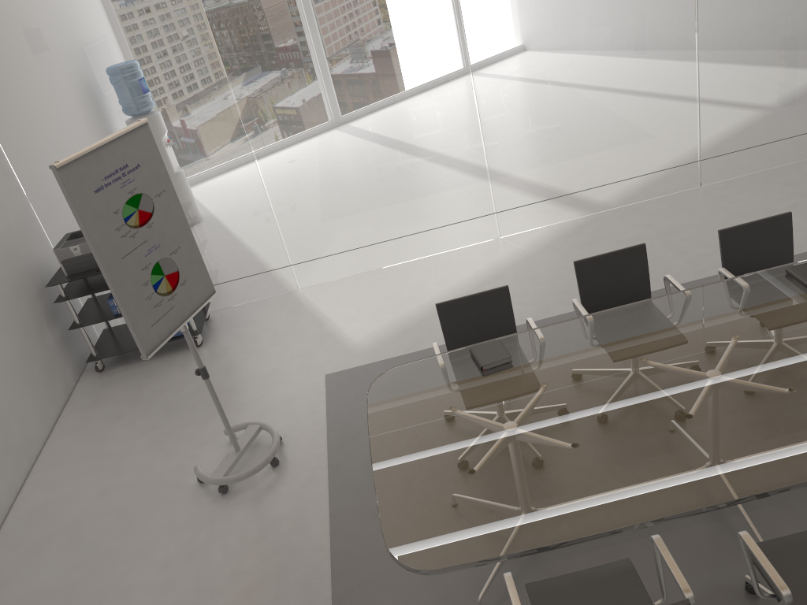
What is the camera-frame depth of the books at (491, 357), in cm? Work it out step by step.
Edges: (474, 362), (509, 352)
Physical span parallel to the image plane ~ 18.0 cm
Apparent span = sqrt((509 - 474)**2 + (362 - 352)**2) = 36 px
Focal length ~ 700 px
Depth = focal length * physical span / apparent span = 700 * 18.0 / 36 = 350.0 cm
